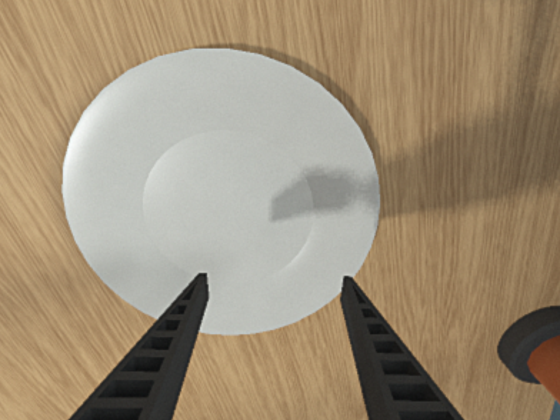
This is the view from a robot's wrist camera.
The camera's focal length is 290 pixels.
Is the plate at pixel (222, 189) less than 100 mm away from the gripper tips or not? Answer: Yes.
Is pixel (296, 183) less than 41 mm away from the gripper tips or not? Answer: No.
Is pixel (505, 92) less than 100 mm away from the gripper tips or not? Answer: No.
